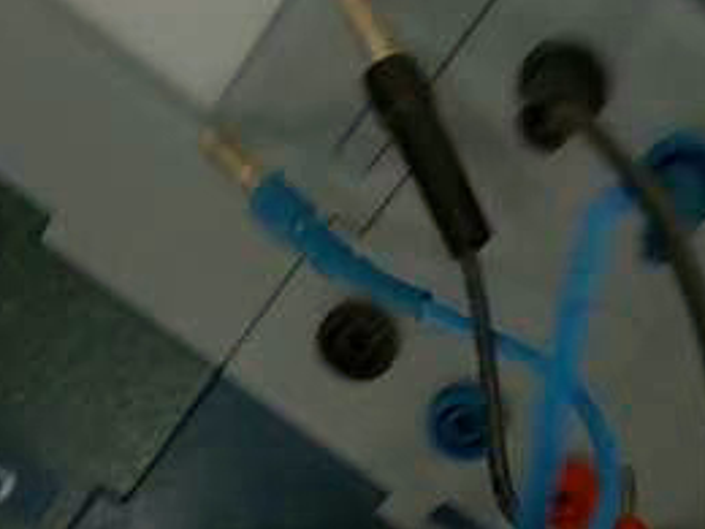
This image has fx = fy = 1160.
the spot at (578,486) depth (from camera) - 8in
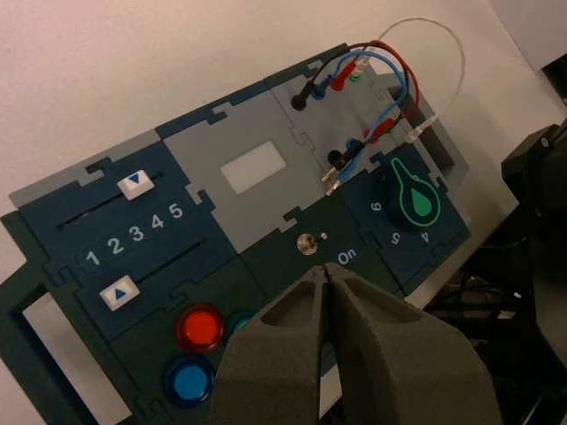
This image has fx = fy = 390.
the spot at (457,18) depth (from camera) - 22in
